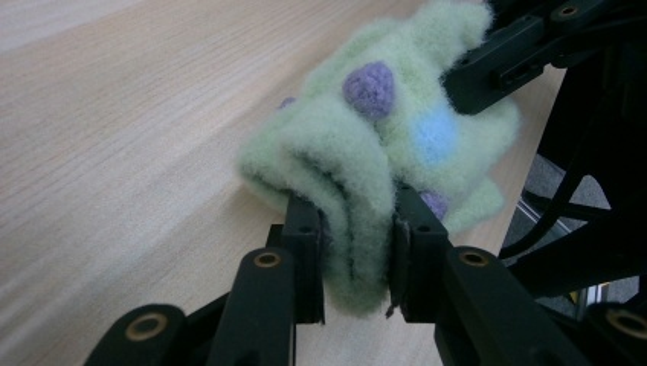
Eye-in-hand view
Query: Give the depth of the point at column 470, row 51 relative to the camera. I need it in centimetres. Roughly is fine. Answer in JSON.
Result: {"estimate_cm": 10}
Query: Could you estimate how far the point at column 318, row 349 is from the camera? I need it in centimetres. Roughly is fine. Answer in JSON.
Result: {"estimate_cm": 11}
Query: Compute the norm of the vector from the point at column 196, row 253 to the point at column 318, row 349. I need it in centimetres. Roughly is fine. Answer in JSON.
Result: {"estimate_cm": 5}
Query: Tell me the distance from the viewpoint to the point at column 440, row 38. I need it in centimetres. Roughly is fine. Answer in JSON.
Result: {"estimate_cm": 10}
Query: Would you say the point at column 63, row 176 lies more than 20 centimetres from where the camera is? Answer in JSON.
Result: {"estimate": false}
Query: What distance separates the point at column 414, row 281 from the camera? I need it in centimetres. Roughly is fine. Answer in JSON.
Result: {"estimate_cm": 7}
